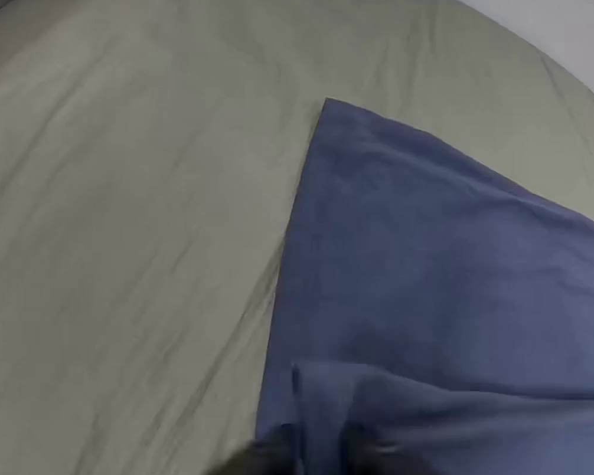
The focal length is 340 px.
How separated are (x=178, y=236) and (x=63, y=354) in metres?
0.08

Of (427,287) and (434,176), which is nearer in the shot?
(427,287)

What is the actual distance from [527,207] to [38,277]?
13.67 inches

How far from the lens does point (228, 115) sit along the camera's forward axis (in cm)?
21.6

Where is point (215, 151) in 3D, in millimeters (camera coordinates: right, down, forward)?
(-49, -53, 198)

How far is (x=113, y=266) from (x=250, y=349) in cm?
7.9

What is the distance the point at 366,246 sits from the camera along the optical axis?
184 mm

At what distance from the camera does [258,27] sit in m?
0.29

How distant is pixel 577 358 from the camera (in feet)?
0.61

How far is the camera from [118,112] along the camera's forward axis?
0.20m

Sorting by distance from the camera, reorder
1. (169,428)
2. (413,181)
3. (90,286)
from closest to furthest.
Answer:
(169,428)
(90,286)
(413,181)

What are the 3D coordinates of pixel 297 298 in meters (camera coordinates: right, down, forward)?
(0.000, 0.029, 0.161)

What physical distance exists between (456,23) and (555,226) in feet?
1.43

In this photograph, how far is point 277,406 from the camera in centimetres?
13.3

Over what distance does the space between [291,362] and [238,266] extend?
0.174 ft

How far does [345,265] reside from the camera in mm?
175

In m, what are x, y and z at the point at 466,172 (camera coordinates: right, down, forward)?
(0.133, -0.056, 0.245)

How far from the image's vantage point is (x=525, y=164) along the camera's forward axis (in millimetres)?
283

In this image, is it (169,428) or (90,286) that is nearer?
(169,428)

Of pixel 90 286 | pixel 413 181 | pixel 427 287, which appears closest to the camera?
pixel 90 286

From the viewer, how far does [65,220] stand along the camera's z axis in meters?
0.16

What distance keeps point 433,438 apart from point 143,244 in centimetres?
18.3

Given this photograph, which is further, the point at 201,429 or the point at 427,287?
the point at 427,287
